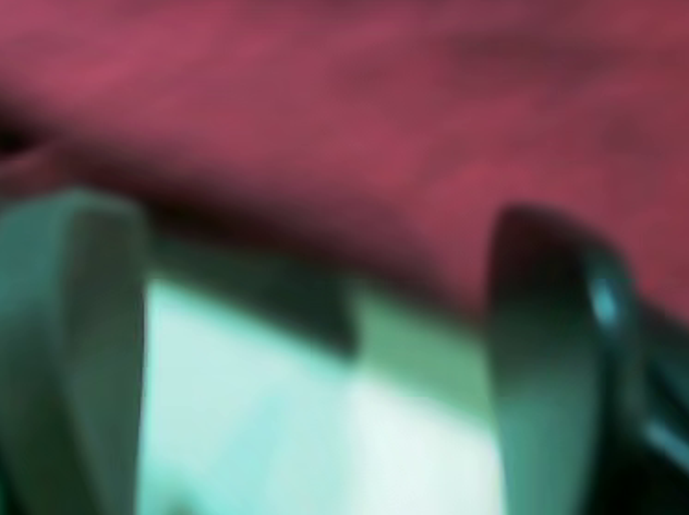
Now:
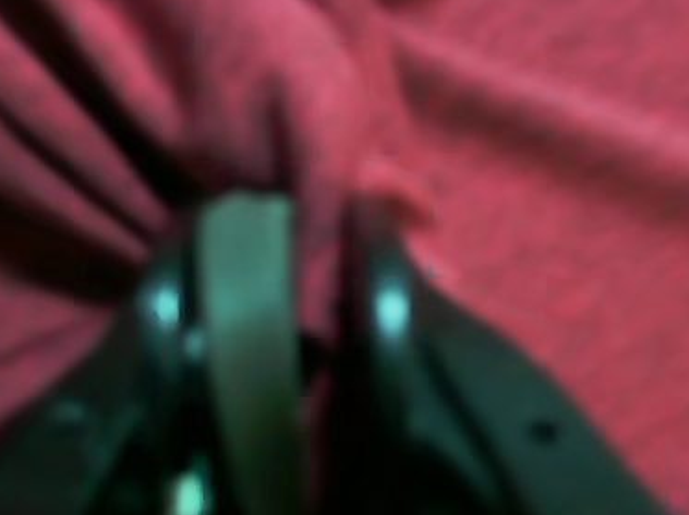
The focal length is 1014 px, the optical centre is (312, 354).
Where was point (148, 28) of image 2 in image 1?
out of view
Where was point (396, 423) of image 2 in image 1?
on the gripper
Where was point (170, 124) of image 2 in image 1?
out of view
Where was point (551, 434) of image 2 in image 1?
on the gripper
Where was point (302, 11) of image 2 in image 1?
out of view
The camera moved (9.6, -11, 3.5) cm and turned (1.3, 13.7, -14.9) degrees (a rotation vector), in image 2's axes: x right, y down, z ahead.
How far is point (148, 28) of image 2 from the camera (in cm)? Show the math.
Same point in image 1: out of view, so can't triangulate
Estimated depth ≈ 12.9 cm
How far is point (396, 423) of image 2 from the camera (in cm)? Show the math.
Same point in image 1: it moves with the camera, so can't triangulate
Estimated depth ≈ 9.0 cm
